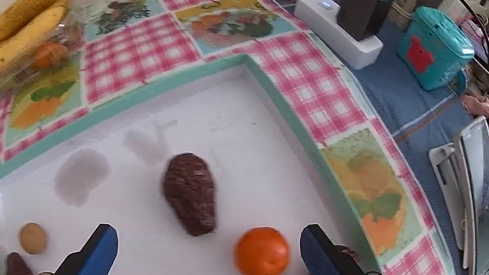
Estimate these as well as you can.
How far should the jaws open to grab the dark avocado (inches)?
1.3 inches
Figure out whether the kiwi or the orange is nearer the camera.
the orange
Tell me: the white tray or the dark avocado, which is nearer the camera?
the dark avocado
